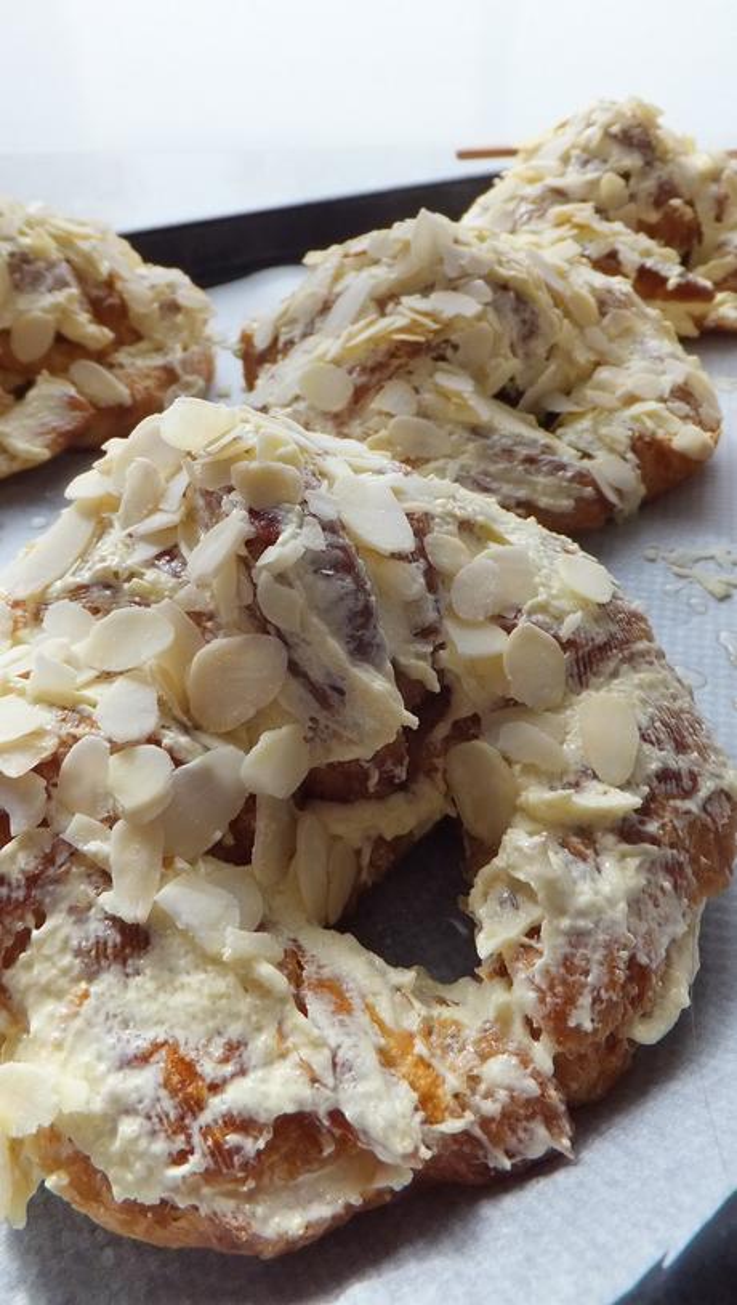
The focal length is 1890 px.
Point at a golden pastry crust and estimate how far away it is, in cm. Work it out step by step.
Location: (489, 370)
Edge pixels: (281, 309), (716, 434)
Size in pixels = √((716 - 281)² + (434 - 309)²) = 453 px
True size ≈ 10.4 cm
Depth = focal length × true size / size in pixels = 1890 × 10.4 / 453 = 43.4 cm
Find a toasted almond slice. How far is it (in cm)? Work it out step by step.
Location: (202, 803)
Edge pixels: (175, 855), (231, 748)
Size in pixels = √((231 - 175)² + (855 - 748)²) = 121 px
True size ≈ 1.8 cm
Depth = focal length × true size / size in pixels = 1890 × 1.8 / 121 = 28.1 cm
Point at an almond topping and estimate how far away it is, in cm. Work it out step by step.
Location: (481, 790)
Edge pixels: (468, 740), (495, 849)
Size in pixels = √((495 - 468)² + (849 - 740)²) = 112 px
True size ≈ 1.8 cm
Depth = focal length × true size / size in pixels = 1890 × 1.8 / 112 = 30.4 cm
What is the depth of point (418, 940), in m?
0.321
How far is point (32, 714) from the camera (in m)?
0.288
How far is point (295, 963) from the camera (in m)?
0.282
